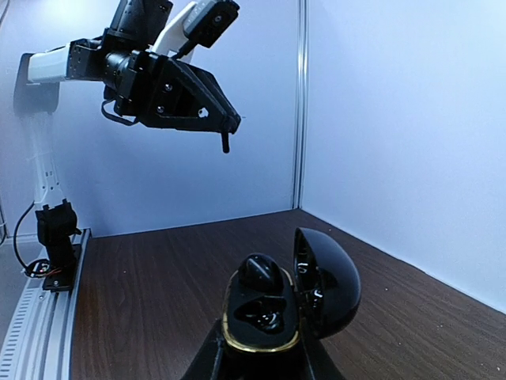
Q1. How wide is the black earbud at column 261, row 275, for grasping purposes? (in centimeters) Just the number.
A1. 1.5

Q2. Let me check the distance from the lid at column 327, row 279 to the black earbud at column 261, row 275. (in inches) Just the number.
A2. 0.9

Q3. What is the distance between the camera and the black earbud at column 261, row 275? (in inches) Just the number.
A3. 3.4

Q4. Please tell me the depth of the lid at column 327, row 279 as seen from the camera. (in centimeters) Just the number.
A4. 7.6

